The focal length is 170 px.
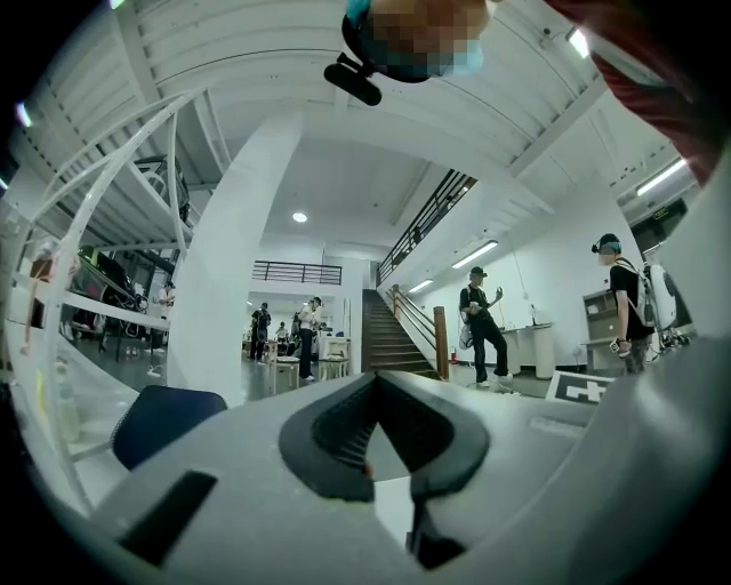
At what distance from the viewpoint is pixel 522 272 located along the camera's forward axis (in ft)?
7.975

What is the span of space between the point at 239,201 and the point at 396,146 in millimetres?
1517

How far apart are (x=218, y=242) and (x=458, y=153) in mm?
2149

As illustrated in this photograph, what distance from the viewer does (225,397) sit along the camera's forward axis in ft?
1.769

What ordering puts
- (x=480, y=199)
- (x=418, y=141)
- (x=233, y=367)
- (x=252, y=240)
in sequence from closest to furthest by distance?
(x=233, y=367) < (x=252, y=240) < (x=418, y=141) < (x=480, y=199)

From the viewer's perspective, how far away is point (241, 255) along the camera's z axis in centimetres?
70.2

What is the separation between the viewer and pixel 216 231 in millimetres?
556

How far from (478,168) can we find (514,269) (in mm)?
2031

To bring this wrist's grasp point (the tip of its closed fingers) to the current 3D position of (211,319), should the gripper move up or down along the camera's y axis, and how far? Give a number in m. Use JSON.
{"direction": "down", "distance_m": 0.056}

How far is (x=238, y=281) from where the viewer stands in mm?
684

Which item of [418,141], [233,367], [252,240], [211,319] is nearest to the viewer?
[211,319]

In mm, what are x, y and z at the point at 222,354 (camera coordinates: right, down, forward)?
(-604, 263, 562)

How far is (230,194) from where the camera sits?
0.599m

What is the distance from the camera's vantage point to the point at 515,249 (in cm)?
254.8

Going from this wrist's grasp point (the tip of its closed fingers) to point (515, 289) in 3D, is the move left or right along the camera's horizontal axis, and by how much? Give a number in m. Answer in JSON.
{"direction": "right", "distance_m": 2.646}

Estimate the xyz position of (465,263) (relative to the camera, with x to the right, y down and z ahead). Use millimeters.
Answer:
(2251, -648, 3683)

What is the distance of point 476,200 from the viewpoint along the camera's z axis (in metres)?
2.154

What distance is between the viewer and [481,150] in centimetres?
134.9

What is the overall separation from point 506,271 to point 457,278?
1.294 m

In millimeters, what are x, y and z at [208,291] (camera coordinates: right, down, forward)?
(-615, 3, 523)

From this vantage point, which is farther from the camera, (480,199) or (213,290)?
(480,199)

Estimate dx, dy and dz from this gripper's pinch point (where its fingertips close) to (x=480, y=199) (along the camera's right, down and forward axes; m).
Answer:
(1.641, -1.413, 2.003)

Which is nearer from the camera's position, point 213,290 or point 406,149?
point 213,290

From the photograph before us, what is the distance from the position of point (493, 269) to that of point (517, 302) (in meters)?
0.844

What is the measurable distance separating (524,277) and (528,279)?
79 mm

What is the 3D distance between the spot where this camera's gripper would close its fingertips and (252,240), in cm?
96.7

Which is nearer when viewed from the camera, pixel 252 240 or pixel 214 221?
pixel 214 221
